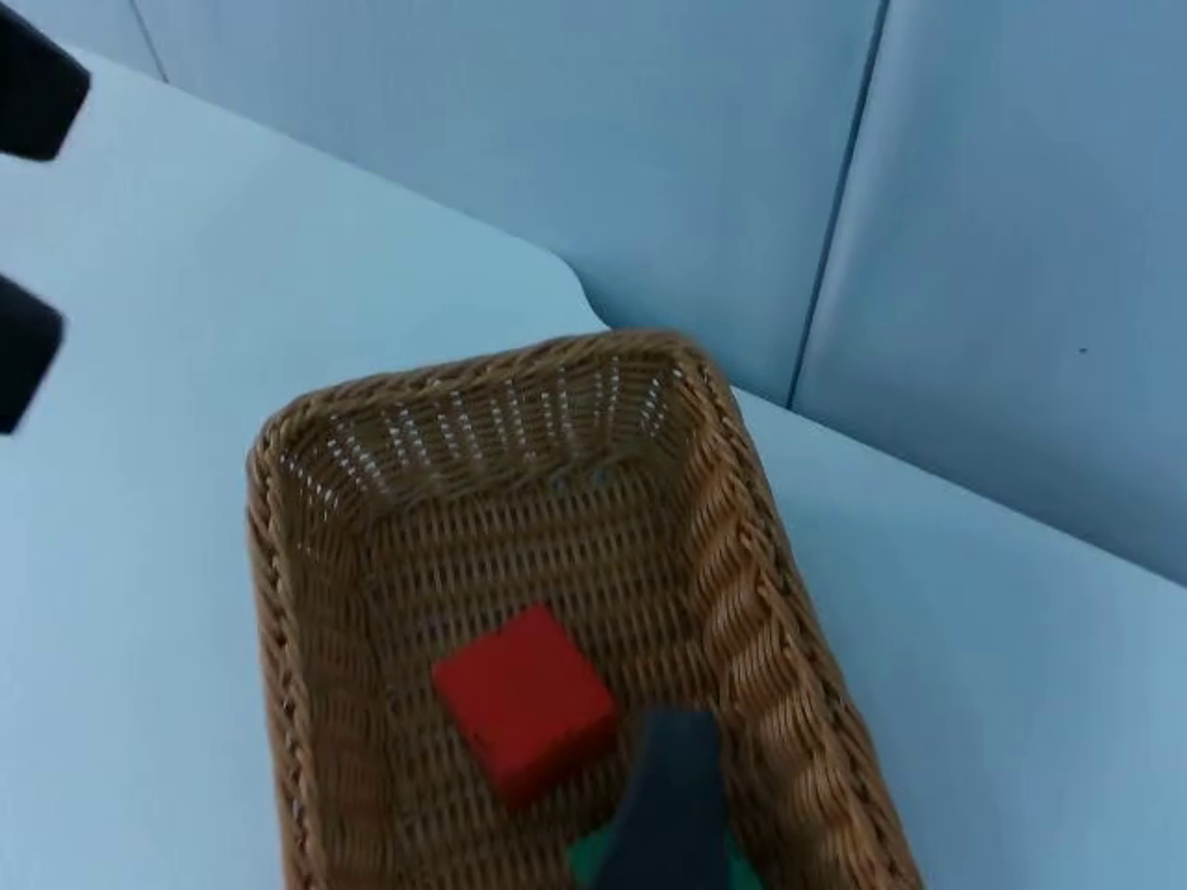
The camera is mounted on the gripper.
The real width of the red cube located at (533, 709) is roughly 5.0 cm.
